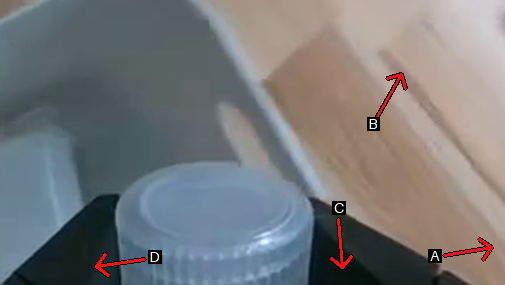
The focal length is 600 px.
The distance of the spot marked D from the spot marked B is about 0.18 meters.
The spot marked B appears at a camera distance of 0.24 meters.
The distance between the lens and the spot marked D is 0.08 meters.
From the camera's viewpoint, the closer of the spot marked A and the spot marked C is the spot marked C.
